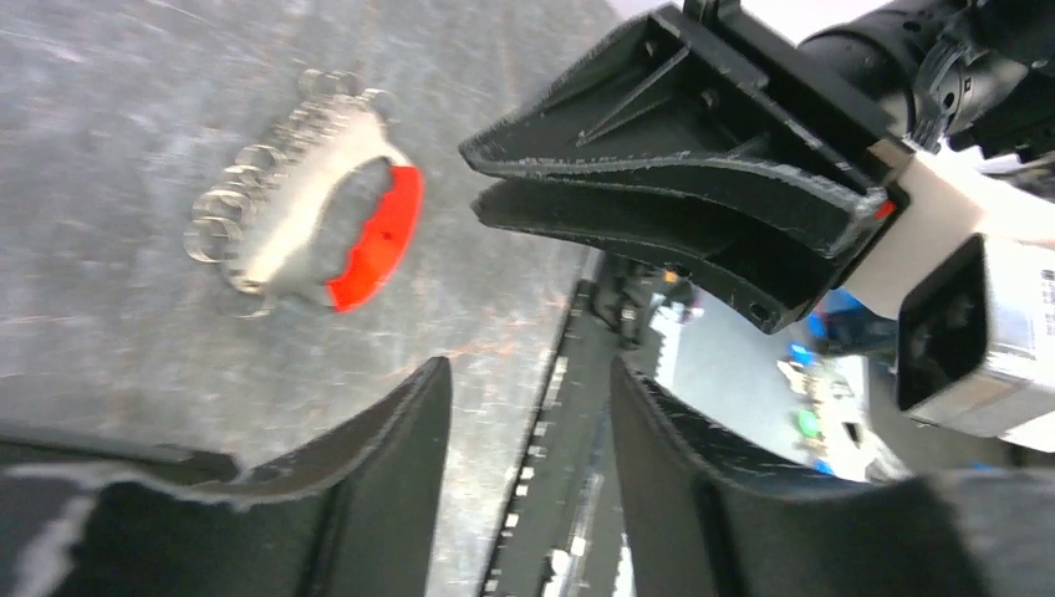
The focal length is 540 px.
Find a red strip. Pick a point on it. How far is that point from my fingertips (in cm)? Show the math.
Where the fingertips would meet: at (528, 367), depth ≈ 14.9 cm
Red strip: at (375, 255), depth ≈ 33.4 cm
Ahead = object depth − fingertip depth = 33.4 − 14.9 = 18.5 cm
Right of the fingertips ≈ -9.8 cm
Down from the fingertips ≈ -4.6 cm
Total distance = √(ahead² + right² + down²) = √(18.5² + (-9.8)² + (-4.6)²) = 21.4 cm
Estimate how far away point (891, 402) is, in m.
0.883
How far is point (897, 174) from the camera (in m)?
0.149
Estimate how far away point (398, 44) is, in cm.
39.0
